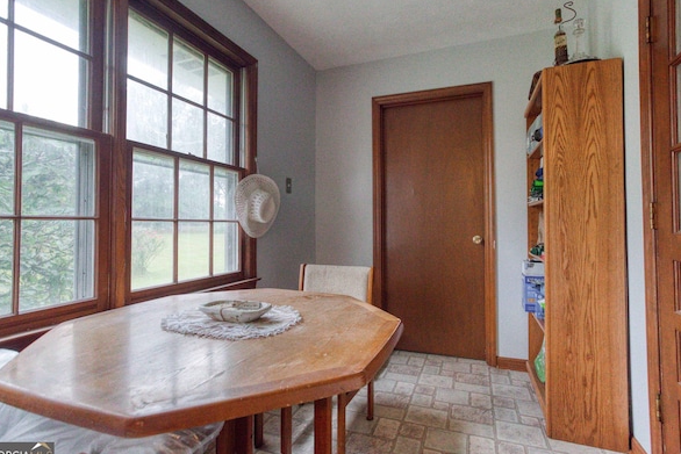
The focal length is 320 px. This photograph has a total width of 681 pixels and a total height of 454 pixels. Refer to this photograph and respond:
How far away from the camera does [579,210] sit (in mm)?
1570

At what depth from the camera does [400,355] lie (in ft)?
8.93

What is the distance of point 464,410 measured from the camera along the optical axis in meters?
1.87

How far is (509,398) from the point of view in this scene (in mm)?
1997

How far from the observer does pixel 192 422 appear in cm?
61

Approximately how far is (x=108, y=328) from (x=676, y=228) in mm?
2044

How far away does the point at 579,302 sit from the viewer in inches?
61.8

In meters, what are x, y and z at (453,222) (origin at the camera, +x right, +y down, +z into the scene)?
(0.95, -0.04, 2.67)

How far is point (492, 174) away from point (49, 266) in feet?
8.76

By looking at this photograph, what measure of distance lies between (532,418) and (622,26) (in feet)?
6.89

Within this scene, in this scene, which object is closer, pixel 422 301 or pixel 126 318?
pixel 126 318

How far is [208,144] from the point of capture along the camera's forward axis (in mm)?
2032

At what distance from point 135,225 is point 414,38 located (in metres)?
2.35

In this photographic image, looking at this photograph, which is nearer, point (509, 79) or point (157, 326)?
point (157, 326)

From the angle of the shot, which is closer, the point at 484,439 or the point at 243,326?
the point at 243,326

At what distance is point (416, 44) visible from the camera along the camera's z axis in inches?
102

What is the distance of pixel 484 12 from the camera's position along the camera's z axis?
7.07 ft

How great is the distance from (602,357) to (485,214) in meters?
1.25

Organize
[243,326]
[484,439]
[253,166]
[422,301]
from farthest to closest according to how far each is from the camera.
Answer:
[422,301], [253,166], [484,439], [243,326]

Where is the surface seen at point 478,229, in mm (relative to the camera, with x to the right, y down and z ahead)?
(1129, 17, 2597)

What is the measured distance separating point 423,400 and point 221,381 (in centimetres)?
167

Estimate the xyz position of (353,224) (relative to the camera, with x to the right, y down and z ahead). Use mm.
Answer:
(129, -24, 2957)

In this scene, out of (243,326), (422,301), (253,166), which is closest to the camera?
(243,326)
